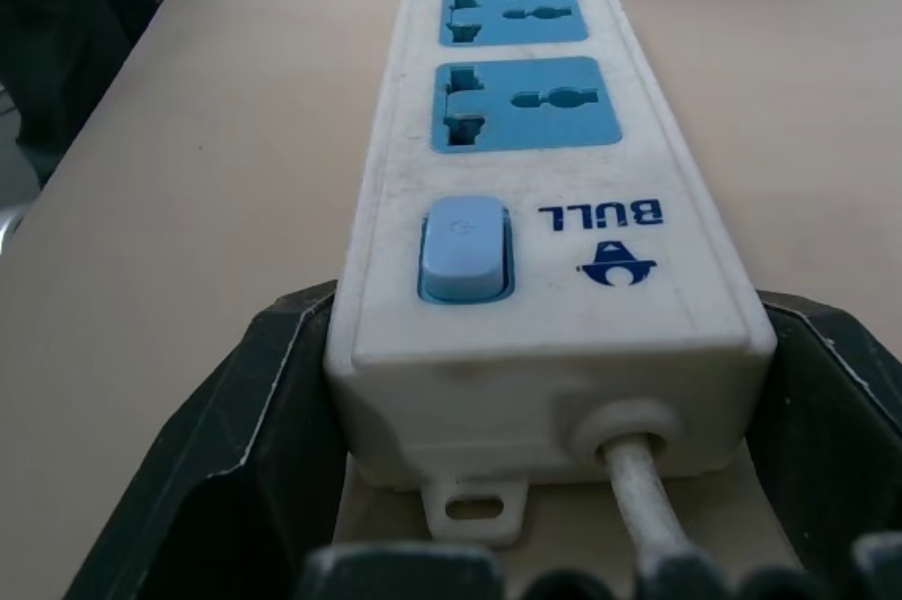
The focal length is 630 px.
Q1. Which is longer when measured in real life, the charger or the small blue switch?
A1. The charger

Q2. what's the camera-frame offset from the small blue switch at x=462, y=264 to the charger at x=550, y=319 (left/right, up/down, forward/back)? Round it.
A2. Right 0.01 metres / down 0.01 metres / back 0.00 metres

